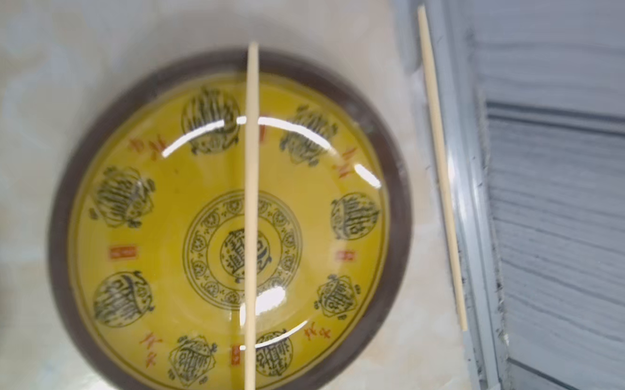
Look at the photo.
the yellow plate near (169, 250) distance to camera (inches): 5
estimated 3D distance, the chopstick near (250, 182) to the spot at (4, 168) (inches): 3
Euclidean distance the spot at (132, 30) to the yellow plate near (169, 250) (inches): 3
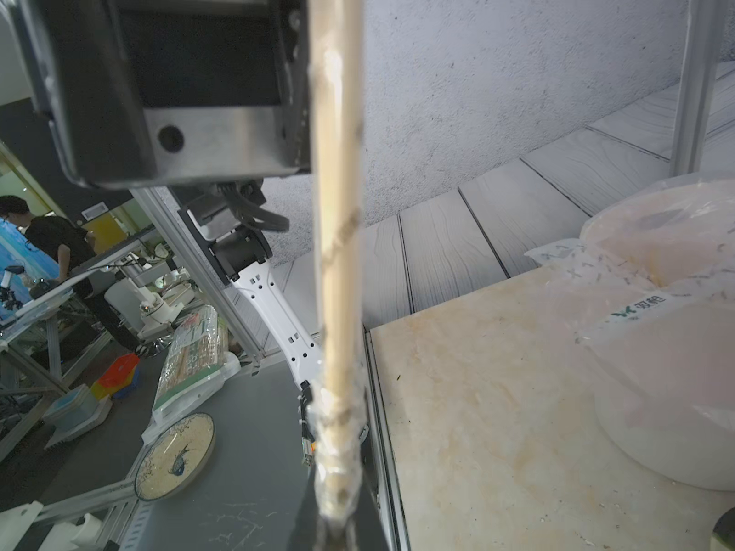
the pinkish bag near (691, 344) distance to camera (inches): 10
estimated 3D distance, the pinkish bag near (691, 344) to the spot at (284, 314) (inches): 15
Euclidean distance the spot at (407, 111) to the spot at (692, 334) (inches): 19
